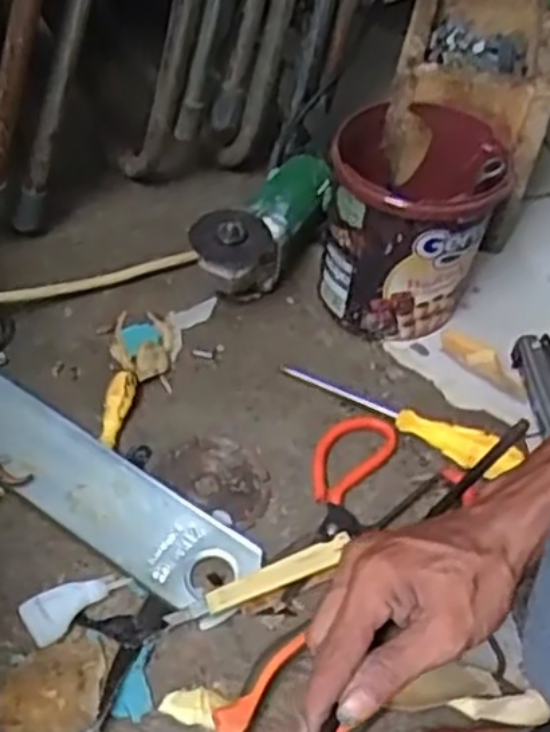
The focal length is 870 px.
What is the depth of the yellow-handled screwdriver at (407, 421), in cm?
73.3
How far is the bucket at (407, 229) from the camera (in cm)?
78.4
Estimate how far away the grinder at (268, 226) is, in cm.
82.6
